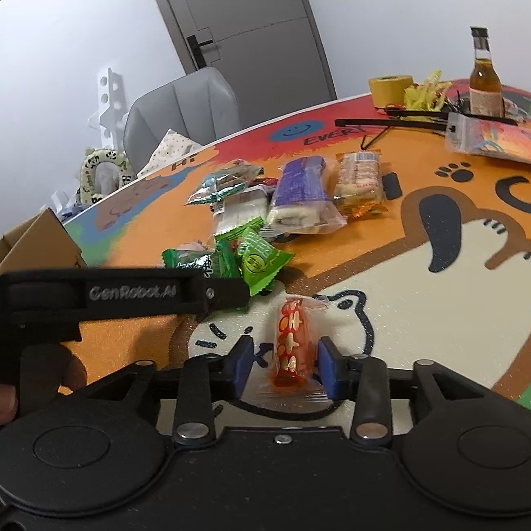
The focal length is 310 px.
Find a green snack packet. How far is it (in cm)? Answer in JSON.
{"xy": [262, 260], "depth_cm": 21.7}
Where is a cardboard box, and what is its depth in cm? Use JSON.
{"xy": [39, 244], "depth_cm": 26.3}
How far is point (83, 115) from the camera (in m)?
1.53
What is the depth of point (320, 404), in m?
0.15
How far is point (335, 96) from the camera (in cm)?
184.2
